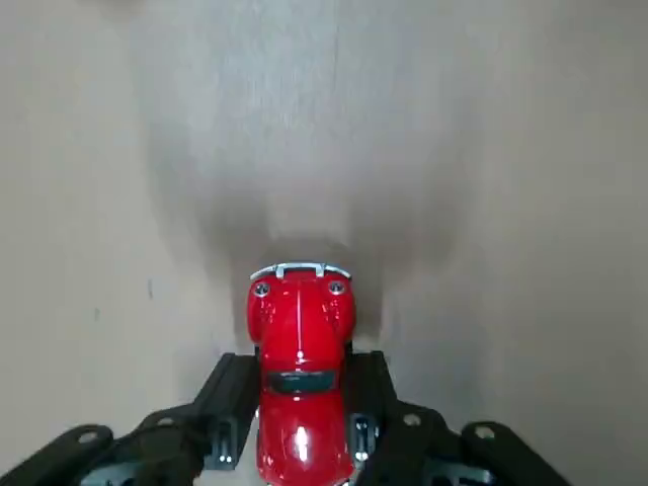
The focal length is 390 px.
Can you tell if the surface at (495, 42) is closer to the camera than the surface at (387, 351)? Return a boolean.
Answer: true
Checking: how far is the surface at (506, 59) from my camera right now? Answer in mm.
Answer: 164 mm
the surface at (463, 383) further from lens than the surface at (68, 74)
Return a boolean.
Answer: true
How much distance separates the camera from the surface at (552, 268)? Answer in mm.
Answer: 183 mm
What's the range from the camera to the surface at (255, 31)? Answer in mm.
Answer: 160 mm
The surface at (68, 74) and the surface at (552, 268): distance? Answer in mm.
Answer: 230 mm
If you measured straight from the surface at (495, 42) to the surface at (387, 351) with a ruler, what would you get? Answer in mm.
Answer: 145 mm
